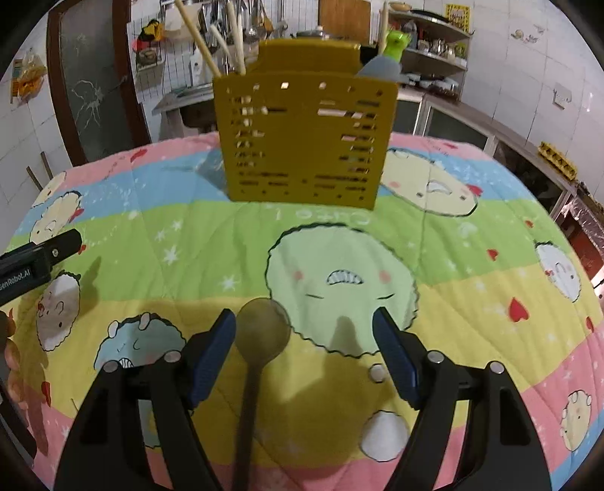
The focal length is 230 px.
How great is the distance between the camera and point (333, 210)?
222 mm

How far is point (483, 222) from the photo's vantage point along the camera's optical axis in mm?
209

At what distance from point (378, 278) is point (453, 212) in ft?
0.455

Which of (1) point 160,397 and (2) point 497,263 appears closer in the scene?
(1) point 160,397

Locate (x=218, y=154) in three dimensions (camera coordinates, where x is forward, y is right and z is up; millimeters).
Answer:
(292, -117, 130)

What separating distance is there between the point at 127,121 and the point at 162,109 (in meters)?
0.706

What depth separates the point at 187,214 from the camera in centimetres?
21.6

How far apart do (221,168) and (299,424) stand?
28.0cm

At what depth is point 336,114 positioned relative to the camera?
0.541ft

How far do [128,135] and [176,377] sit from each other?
168.8 centimetres

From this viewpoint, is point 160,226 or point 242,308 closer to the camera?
point 242,308

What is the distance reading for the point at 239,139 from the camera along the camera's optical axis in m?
0.185

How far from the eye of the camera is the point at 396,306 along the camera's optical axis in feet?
0.503

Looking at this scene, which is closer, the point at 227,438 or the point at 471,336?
the point at 227,438

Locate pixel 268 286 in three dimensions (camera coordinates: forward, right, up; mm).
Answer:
(162, -24, -27)

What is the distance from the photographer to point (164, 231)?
200mm

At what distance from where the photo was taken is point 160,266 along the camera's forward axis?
173mm

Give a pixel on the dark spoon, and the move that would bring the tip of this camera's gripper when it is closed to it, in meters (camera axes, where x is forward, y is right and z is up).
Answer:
[261,334], offset (0.009, -0.027, -0.018)
